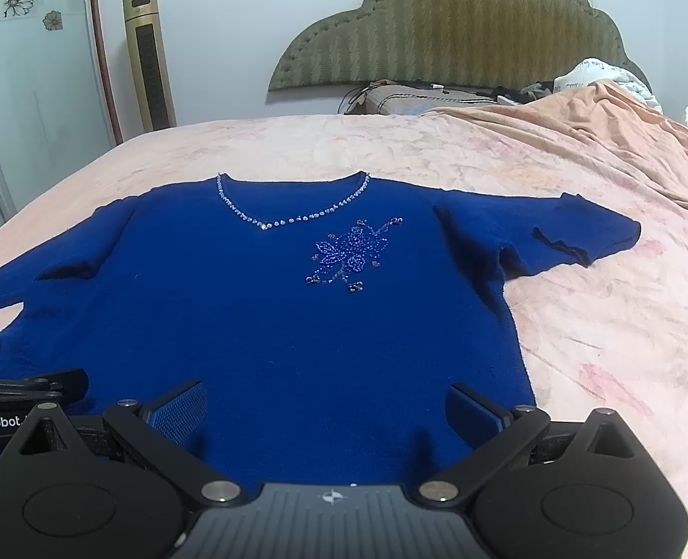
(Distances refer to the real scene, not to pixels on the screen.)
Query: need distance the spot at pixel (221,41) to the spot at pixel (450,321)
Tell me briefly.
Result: Estimated: 61.1 inches.
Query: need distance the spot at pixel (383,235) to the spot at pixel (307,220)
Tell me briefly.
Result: Estimated: 3.2 inches.
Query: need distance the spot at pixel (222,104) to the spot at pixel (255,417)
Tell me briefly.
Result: Estimated: 61.6 inches.
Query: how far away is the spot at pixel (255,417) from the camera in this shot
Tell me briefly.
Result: That's 7.2 inches.
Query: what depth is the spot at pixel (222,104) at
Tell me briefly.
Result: It's roughly 55.8 inches from the lens.
